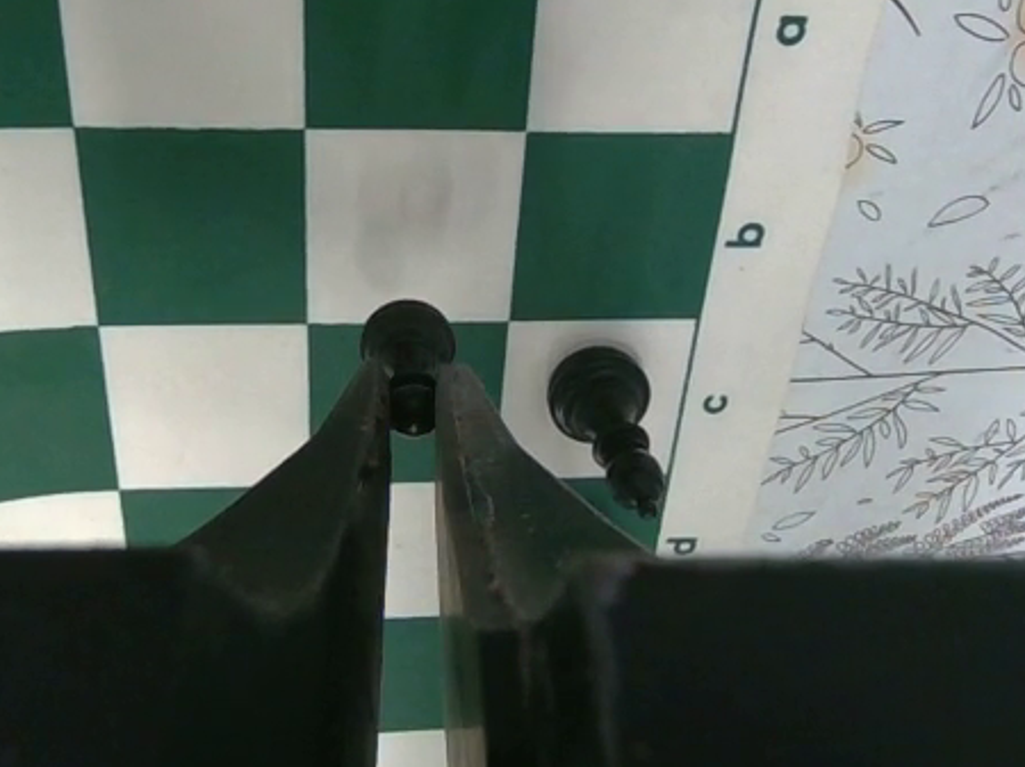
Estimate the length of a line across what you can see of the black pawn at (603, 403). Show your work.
Physical size ~ 2.8 cm
Opposite edges: (566, 357), (664, 478)
Size in pixels = sqrt((664 - 566)**2 + (478 - 357)**2) = 156 px
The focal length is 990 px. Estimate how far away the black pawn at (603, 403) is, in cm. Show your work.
Depth = focal length * physical size / size in pixels = 990 * 2.8 / 156 = 17.8 cm
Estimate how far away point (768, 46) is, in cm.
16.5
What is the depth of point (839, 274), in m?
0.19
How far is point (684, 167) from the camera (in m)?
0.17
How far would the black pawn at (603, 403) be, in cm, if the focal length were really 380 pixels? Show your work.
Depth = focal length * physical size / size in pixels = 380 * 2.8 / 156 = 6.8 cm
